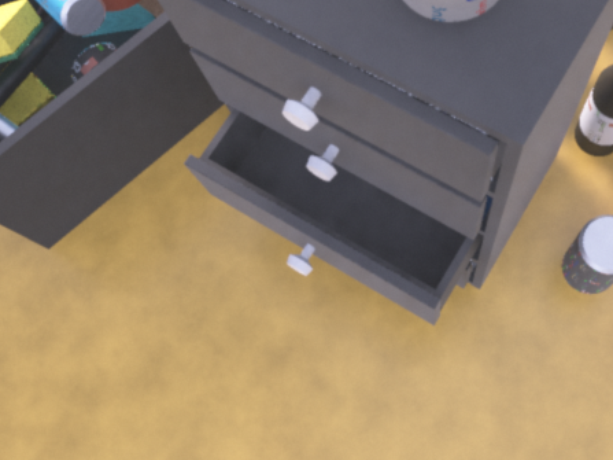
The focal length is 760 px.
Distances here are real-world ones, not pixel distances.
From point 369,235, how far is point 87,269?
15.63 inches

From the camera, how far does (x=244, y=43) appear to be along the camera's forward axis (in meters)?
0.574

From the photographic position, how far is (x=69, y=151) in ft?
2.944

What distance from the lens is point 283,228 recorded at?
788 mm

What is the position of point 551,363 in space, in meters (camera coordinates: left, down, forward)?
(-0.290, 0.158, 0.887)

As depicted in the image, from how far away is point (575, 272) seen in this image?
0.853 metres

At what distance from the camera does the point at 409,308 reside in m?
0.783

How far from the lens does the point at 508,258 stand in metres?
0.928

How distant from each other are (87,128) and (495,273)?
0.511m

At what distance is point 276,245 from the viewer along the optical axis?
0.981 meters

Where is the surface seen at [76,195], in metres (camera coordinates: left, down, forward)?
(0.284, -0.043, 0.975)

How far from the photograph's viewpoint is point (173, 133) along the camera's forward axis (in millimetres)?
1017

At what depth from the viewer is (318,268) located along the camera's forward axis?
37.93 inches

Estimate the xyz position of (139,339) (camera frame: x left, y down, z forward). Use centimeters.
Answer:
(20.7, 13.6, 97.6)
